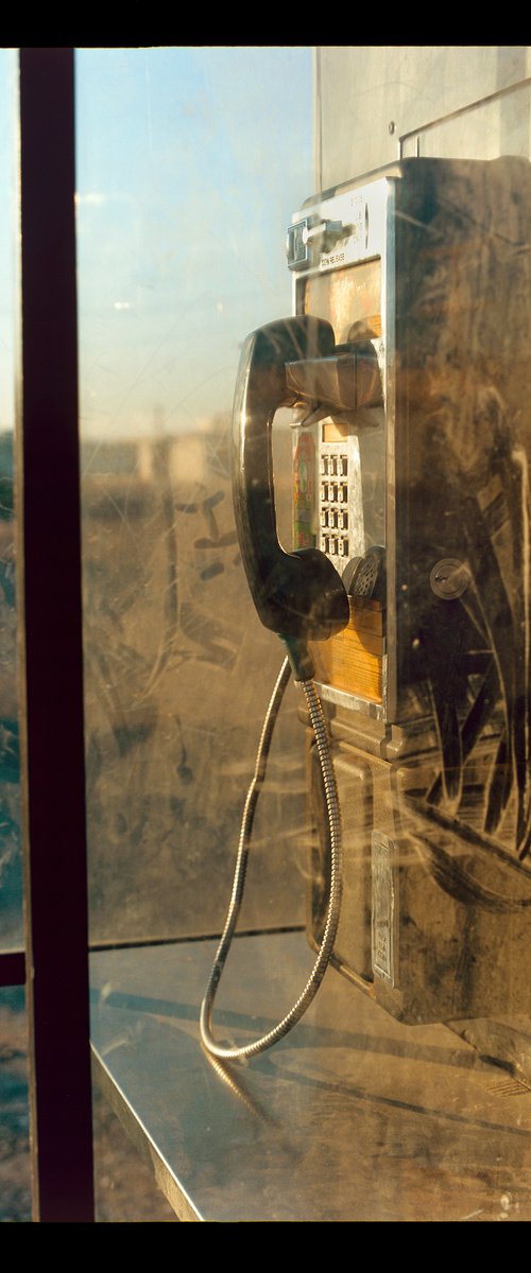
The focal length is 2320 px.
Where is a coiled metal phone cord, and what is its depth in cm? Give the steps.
Location: (242, 868)
Opposite edges: (250, 1056), (311, 681)
Size in pixels = sqrt((311 - 250)^2 + (1056 - 681)^2) = 380 px
True size: about 24.6 cm
Depth = focal length * true size / size in pixels = 2320 * 24.6 / 380 = 150.2 cm
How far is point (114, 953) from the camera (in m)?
1.705
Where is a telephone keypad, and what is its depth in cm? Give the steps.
Location: (335, 503)
Opposite edges: (332, 443), (338, 565)
Size in pixels = sqrt((338 - 332)^2 + (565 - 443)^2) = 122 px
True size: about 7.9 cm
Depth = focal length * true size / size in pixels = 2320 * 7.9 / 122 = 150.2 cm
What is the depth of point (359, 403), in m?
1.426
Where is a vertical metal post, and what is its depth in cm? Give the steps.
Location: (53, 655)
Opposite edges: (45, 49), (63, 1216)
Size in pixels = sqrt((63 - 45)^2 + (1216 - 49)^2) = 1167 px
True size: about 73.2 cm
Depth = focal length * true size / size in pixels = 2320 * 73.2 / 1167 = 145.5 cm
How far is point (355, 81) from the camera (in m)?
1.571
